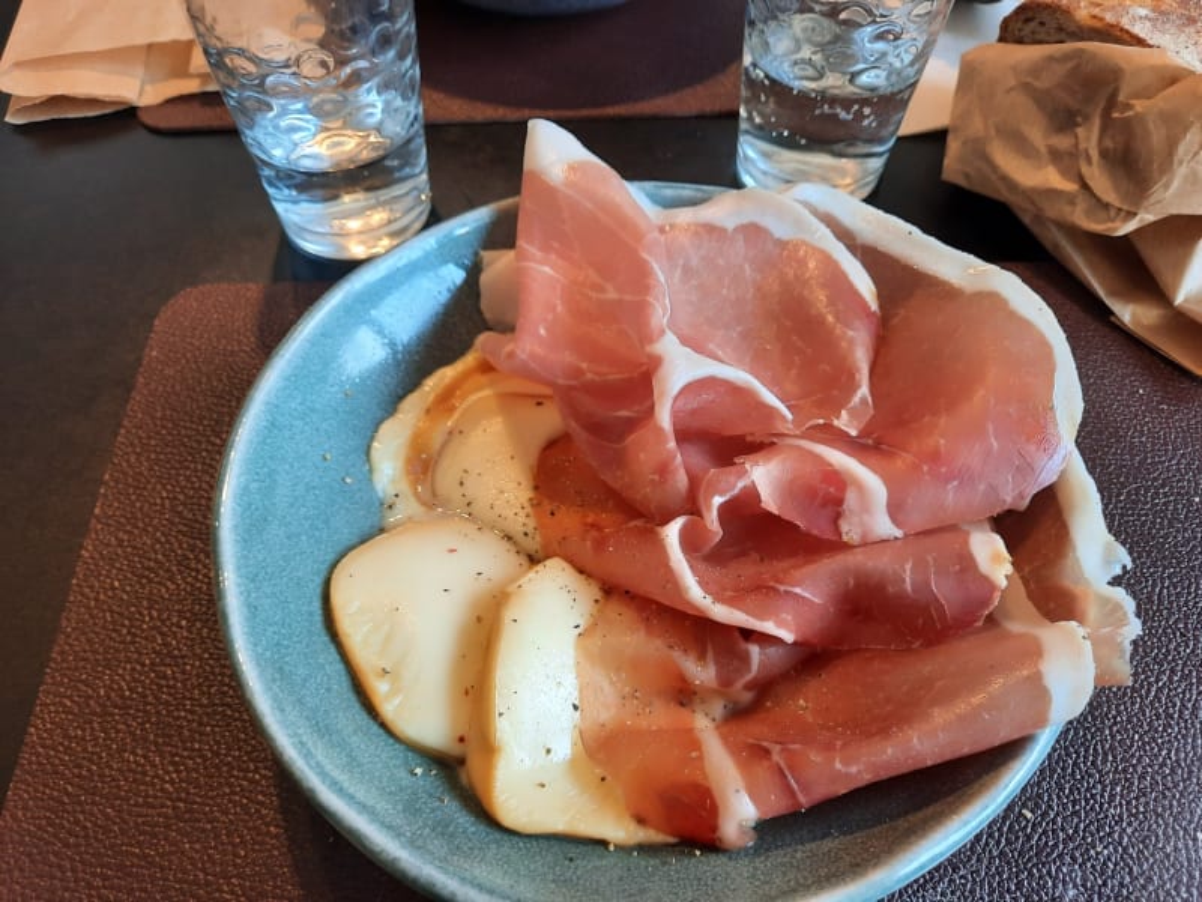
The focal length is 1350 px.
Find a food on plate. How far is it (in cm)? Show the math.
Position in the image: (727, 513)
Endpoints: (331, 585), (1082, 465)
Span in pixels = sqrt((1082 - 331)^2 + (585 - 465)^2) = 761 px
Actual span ≈ 19.0 cm
Distance = focal length * actual span / span in pixels = 1350 * 19.0 / 761 = 33.7 cm
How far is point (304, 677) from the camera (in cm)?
31.5
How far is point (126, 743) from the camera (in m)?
0.345
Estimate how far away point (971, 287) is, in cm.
36.3
